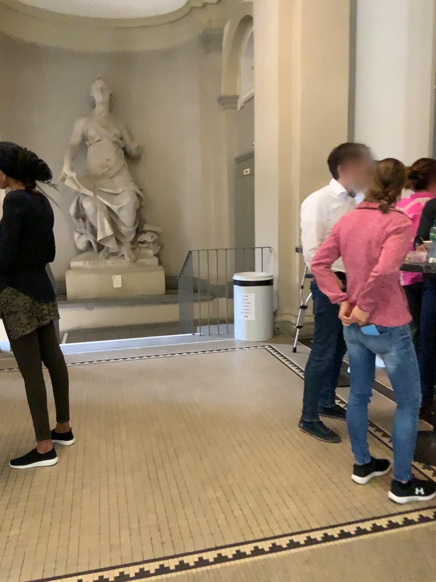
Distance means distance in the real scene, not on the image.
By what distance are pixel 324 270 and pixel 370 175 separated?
1.66ft

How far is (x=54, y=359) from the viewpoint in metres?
2.88

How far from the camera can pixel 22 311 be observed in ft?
8.52

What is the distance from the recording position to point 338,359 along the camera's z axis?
3.01m

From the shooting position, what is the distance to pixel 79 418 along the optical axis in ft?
11.0

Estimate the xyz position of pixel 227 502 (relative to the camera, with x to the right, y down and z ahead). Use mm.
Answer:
(40, 1040, 2361)

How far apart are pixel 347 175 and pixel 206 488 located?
176 cm

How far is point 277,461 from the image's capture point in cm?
274

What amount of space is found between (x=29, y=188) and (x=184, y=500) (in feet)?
5.91

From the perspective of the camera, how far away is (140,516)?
2270mm

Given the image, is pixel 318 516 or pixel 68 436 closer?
pixel 318 516

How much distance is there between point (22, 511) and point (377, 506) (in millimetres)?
1694

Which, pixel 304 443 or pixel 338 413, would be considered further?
pixel 338 413

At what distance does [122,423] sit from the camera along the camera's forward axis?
328 cm

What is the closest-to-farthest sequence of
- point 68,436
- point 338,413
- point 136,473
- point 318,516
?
point 318,516 → point 136,473 → point 68,436 → point 338,413

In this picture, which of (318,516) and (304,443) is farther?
(304,443)

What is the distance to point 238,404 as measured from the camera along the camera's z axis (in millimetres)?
3557

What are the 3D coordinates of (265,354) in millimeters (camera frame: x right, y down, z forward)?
(456, 637, 4711)

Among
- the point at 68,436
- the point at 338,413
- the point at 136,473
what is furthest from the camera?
the point at 338,413

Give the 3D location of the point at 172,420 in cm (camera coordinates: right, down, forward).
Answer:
(-32, 90, 330)

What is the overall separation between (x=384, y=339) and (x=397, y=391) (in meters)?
0.27

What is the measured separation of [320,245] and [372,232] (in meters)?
0.28

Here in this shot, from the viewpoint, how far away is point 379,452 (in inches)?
109
